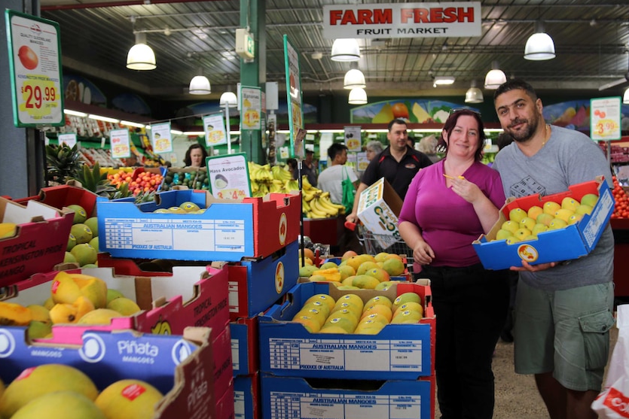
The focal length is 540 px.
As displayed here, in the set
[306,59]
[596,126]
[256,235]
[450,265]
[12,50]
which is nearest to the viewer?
[256,235]

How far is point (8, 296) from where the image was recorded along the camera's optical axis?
1.36 m

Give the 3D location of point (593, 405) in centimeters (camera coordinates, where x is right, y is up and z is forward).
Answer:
(85, -60, 167)

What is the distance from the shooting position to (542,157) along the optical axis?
2466 mm

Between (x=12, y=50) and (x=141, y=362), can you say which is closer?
(x=141, y=362)

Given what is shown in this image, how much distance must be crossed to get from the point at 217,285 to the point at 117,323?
0.51m

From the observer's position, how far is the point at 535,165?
98.3 inches

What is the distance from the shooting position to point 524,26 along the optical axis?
1175cm

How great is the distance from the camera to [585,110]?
19.5 meters

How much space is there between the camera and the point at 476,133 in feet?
8.50

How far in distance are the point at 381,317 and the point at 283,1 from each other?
9104mm

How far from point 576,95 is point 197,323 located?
69.4 feet

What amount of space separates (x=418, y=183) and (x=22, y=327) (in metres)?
2.11

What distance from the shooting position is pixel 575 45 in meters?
13.6

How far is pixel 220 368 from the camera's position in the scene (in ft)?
4.52

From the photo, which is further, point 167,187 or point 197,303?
point 167,187

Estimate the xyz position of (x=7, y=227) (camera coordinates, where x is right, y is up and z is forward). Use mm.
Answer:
(-906, -53, 1604)

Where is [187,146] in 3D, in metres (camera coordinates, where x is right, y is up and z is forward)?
(-4.75, 2.36, 20.27)

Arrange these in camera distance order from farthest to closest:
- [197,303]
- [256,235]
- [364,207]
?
[364,207]
[256,235]
[197,303]

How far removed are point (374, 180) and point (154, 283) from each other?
11.0 feet

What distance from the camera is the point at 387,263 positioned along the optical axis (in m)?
3.00

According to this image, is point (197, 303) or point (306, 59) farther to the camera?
point (306, 59)

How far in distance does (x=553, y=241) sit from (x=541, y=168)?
47cm
